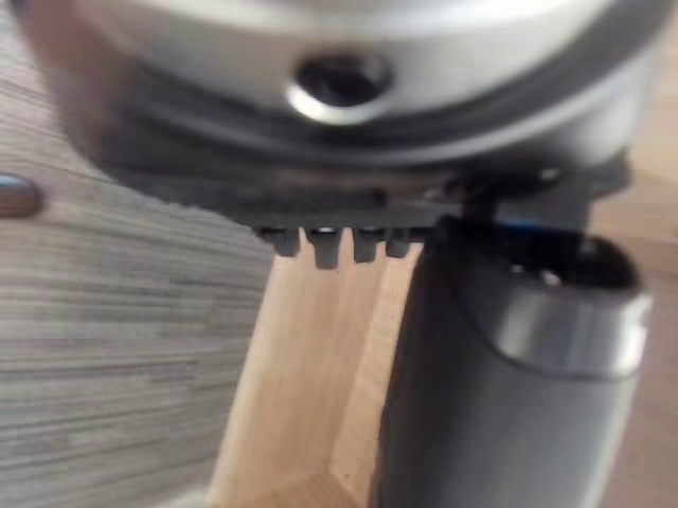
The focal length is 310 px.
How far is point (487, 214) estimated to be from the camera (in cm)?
5.8

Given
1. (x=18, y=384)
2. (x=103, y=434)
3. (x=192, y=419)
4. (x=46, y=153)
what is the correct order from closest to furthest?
(x=46, y=153) → (x=18, y=384) → (x=103, y=434) → (x=192, y=419)

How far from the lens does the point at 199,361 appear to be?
73.5 centimetres

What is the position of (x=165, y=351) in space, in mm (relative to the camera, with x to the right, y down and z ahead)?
(-405, 163, 674)

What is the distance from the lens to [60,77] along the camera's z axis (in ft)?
0.159

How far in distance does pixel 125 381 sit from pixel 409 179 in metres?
0.777

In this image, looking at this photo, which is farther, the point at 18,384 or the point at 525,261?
the point at 18,384

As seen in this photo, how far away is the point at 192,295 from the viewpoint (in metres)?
0.681

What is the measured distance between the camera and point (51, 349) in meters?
0.536

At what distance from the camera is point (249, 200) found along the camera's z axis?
73mm

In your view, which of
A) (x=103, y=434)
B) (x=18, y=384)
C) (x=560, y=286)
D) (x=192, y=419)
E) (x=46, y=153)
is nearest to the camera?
(x=560, y=286)

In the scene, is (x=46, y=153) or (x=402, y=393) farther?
(x=46, y=153)

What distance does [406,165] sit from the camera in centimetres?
6.0

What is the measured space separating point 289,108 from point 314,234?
0.225 ft

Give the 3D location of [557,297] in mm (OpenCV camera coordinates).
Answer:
(28, 3, 44)

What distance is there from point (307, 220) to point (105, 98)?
0.163 feet

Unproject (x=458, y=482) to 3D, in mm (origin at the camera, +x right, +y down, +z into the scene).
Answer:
(17, 35, 54)

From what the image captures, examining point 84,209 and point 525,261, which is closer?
point 525,261

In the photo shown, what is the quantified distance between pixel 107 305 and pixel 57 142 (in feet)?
0.915

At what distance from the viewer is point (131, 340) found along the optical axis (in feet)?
2.043

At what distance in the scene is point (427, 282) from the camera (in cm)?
6.3

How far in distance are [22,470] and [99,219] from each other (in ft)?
1.554

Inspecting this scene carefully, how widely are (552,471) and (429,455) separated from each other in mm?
19
